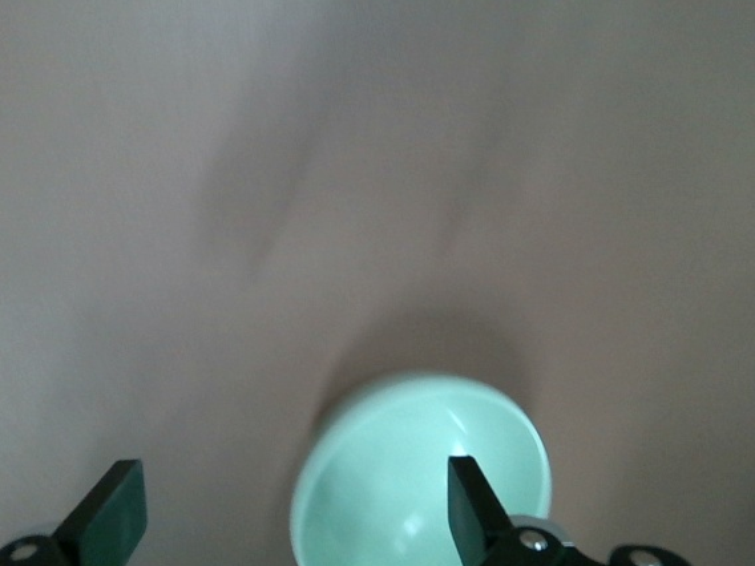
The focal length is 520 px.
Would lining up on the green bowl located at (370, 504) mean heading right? yes
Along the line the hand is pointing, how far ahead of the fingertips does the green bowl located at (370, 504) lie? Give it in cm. Still 9.8 cm.
